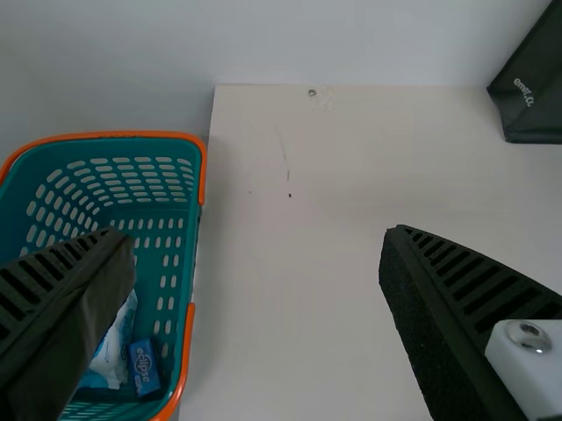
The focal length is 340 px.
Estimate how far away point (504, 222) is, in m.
0.490
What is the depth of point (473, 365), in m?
0.065
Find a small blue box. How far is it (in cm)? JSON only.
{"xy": [144, 367], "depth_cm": 50.2}
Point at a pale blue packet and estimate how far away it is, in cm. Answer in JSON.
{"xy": [114, 351], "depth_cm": 48.9}
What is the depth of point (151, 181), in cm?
58.5
